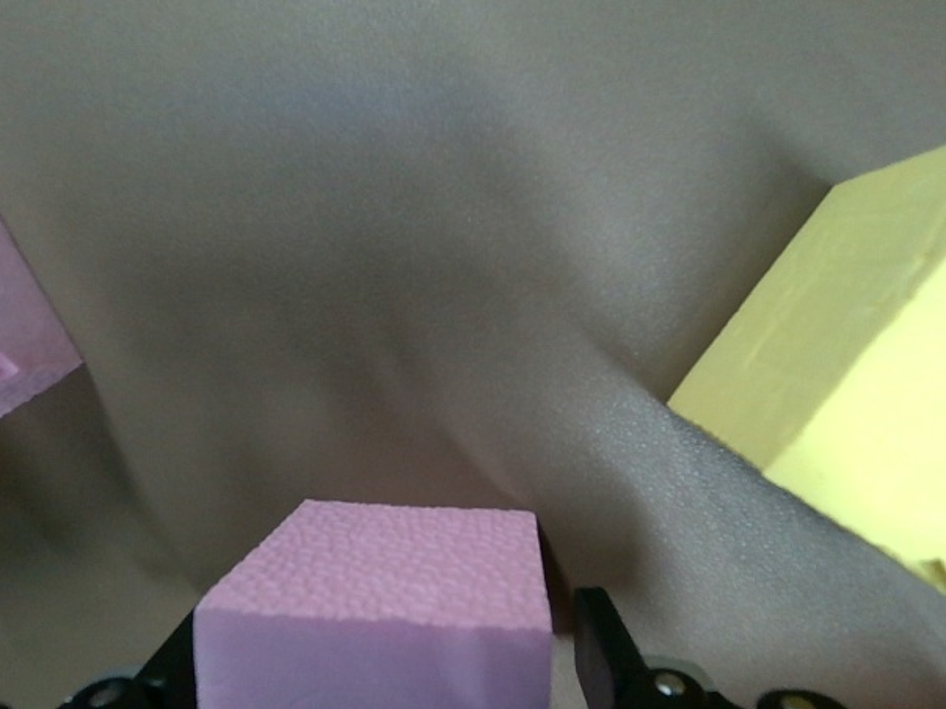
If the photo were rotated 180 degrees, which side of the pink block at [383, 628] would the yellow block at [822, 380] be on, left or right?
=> Left
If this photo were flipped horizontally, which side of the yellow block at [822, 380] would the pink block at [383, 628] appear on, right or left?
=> Right
